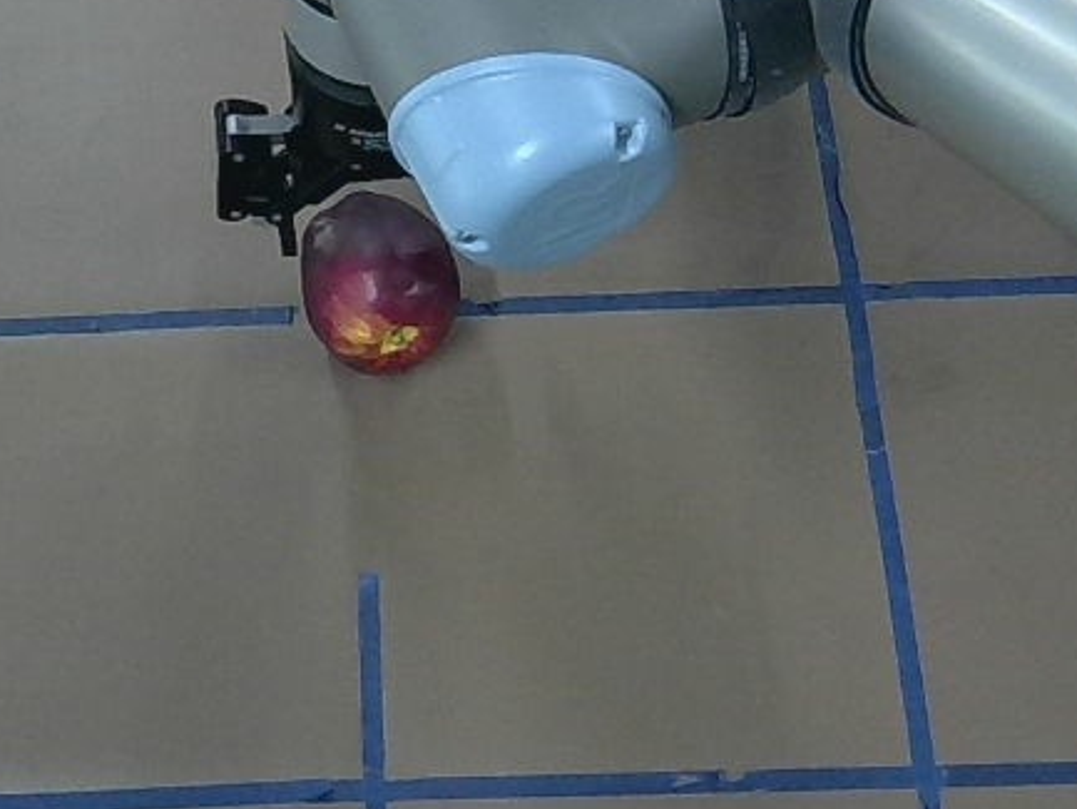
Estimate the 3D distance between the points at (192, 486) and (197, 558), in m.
0.04
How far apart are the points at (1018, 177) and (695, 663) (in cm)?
40.3
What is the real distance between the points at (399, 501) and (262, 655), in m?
0.10
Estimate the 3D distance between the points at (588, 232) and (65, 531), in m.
0.39
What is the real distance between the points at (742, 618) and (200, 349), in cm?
29.4
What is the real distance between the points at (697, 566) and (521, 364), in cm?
13.1
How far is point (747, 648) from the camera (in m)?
0.80
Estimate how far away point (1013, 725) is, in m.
0.78
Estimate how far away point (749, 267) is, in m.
0.88
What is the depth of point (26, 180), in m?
0.93
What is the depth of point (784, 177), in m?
0.90
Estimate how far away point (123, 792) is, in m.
0.79
